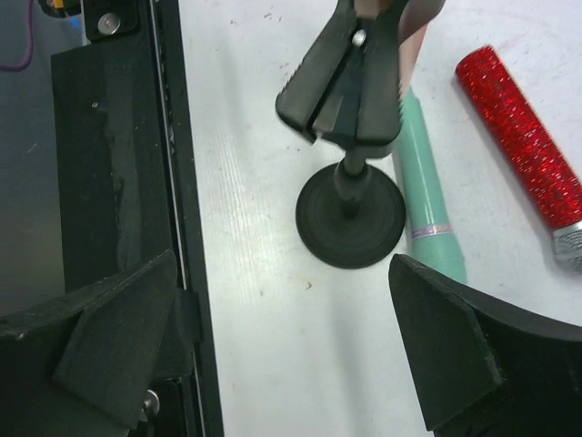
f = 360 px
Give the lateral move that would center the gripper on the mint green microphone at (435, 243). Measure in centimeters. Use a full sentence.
Seen from the wrist camera, the mint green microphone at (435, 243) is offset from the fingertips by 13.4 centimeters right.
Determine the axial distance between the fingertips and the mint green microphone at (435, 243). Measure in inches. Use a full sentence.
Along the tool axis, the mint green microphone at (435, 243) sits beyond the tool tip by 4.2 inches.
